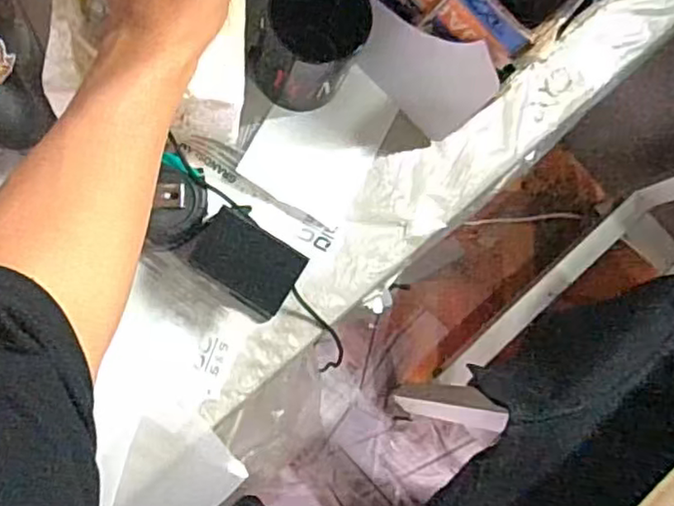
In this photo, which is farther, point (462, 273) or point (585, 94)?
point (462, 273)

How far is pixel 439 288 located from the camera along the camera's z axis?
4.472 feet

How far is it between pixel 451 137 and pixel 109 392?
14.62 inches

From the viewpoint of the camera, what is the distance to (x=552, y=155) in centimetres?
144.1

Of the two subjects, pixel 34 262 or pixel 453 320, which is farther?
pixel 453 320

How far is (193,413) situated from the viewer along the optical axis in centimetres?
51.9

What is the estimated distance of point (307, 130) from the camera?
22.90 inches

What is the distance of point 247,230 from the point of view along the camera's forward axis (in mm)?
542

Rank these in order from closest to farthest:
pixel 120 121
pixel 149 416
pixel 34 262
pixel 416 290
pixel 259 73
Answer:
1. pixel 34 262
2. pixel 120 121
3. pixel 149 416
4. pixel 259 73
5. pixel 416 290

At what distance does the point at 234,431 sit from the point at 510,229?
929 millimetres

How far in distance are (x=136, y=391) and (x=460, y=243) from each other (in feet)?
3.18

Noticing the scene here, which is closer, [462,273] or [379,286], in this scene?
[379,286]

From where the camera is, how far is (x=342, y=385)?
127.4 centimetres

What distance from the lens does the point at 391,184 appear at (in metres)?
0.59

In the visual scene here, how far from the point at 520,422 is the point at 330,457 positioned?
34.19 inches

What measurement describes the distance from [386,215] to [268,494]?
31.86 inches

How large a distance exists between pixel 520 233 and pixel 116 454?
1.07m

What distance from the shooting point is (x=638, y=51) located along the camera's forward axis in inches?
26.51

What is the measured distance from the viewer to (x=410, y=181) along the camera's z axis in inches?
23.41

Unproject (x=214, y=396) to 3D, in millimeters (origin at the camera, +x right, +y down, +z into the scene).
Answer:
(-102, 119, 527)

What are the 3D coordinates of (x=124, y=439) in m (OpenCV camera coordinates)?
(-0.171, 0.150, 0.503)

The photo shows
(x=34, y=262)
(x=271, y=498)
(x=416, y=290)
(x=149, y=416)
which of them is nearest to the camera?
(x=34, y=262)

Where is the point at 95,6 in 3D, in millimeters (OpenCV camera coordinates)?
(-164, -166, 433)
